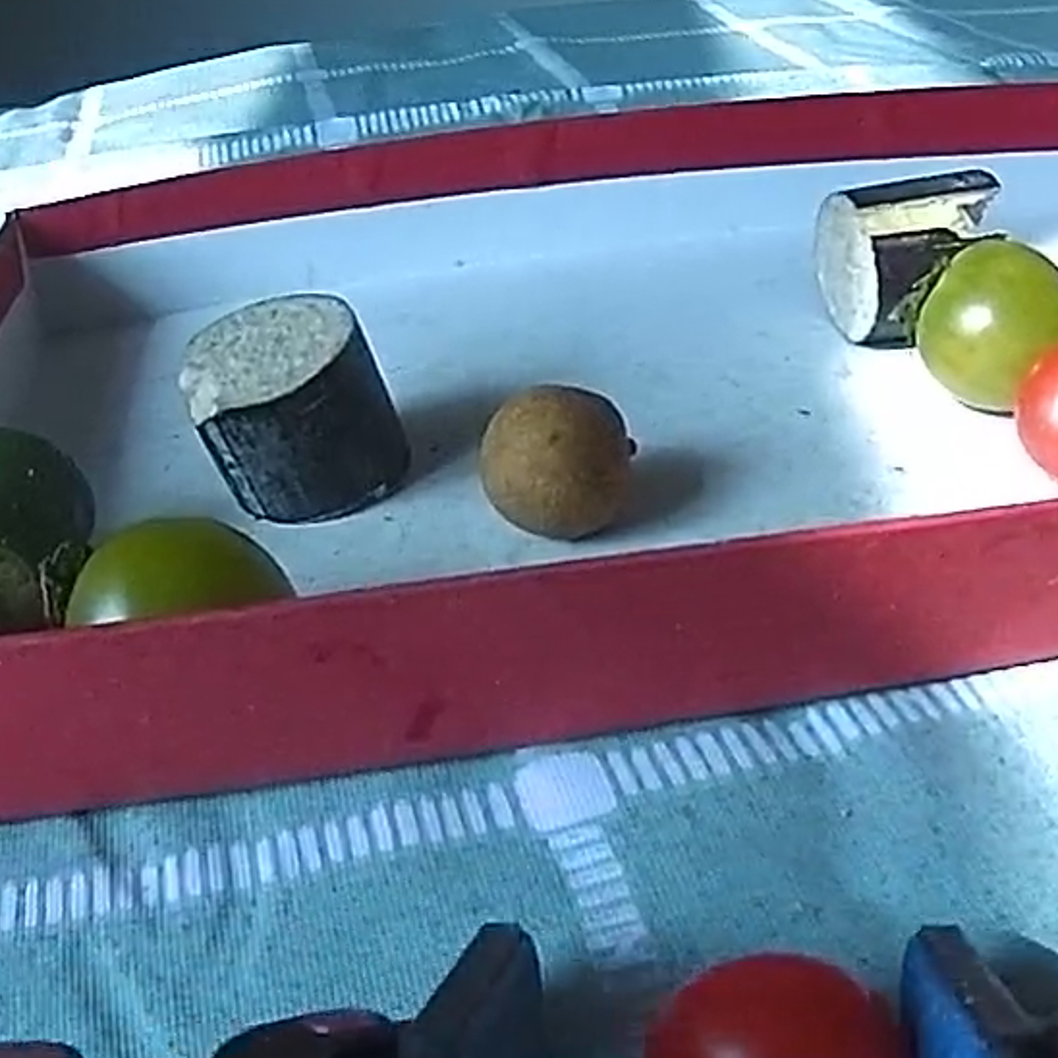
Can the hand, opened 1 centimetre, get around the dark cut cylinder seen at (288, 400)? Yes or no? no
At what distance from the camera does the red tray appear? roughly 19.3 centimetres
